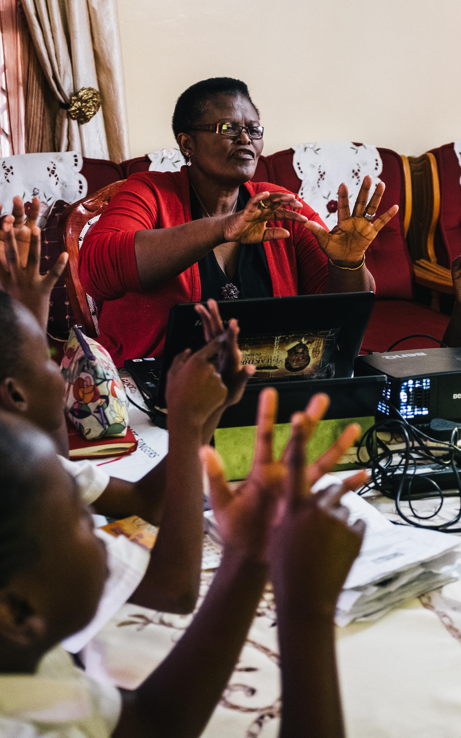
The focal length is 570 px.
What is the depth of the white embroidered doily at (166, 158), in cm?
246.5
